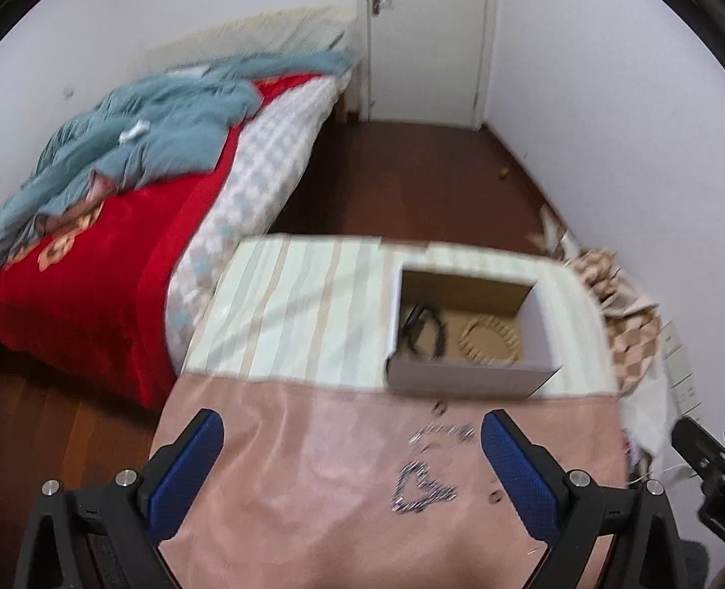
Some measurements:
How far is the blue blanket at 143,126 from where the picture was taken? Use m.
The camera is 0.581 m from the blue blanket at 143,126.
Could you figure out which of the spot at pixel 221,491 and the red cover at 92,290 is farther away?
The red cover at 92,290 lies farther out.
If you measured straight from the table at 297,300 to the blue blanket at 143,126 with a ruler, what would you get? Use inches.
Somewhere around 26.9 in.
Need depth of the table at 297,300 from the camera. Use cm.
40.1 cm.
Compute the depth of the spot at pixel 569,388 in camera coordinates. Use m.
Maybe 0.320 m.
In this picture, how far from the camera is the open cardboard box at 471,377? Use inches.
The open cardboard box at 471,377 sits about 11.3 in away.
